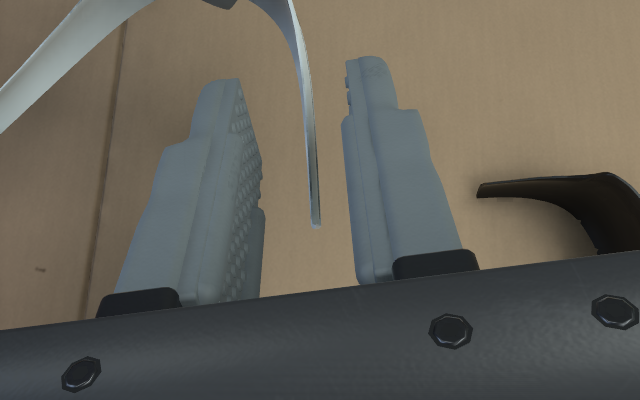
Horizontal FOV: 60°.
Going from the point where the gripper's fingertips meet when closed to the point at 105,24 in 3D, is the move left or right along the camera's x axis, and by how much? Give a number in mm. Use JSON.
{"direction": "left", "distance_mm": 69}

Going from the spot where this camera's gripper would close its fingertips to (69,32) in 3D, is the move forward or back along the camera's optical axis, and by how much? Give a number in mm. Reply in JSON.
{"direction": "forward", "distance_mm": 30}

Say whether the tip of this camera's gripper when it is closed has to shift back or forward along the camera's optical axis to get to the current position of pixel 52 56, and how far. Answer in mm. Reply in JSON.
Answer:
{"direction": "forward", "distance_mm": 31}

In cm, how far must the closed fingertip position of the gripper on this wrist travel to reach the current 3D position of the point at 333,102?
11.2

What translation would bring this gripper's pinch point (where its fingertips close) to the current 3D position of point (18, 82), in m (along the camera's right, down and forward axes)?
(-0.092, -0.014, 0.026)

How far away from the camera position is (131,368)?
64 millimetres

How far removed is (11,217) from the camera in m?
0.247

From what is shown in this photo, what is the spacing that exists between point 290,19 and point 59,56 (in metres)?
0.079

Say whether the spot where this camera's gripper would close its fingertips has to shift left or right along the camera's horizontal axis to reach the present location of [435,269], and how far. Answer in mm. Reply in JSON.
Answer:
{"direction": "right", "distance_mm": 22}

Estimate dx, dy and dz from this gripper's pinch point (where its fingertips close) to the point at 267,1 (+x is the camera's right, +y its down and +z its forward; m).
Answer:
(-0.013, -0.045, 0.039)

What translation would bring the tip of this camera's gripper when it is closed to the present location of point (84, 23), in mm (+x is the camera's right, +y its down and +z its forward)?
(-74, -36, 33)

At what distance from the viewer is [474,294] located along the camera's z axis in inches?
2.55

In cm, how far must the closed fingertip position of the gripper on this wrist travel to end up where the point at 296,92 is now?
11.4

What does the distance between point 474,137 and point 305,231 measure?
89 millimetres

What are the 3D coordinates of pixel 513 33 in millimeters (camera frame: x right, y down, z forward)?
(95, -82, 270)

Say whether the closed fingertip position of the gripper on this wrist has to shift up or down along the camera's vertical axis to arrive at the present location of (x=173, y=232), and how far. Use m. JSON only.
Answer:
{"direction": "down", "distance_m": 0.029}

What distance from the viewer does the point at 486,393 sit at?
0.055m

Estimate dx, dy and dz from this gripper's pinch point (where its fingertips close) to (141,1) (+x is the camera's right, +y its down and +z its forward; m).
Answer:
(-0.058, -0.046, 0.043)

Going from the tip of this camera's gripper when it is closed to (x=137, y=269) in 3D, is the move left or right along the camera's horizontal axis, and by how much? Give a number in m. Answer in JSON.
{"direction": "left", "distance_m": 0.025}
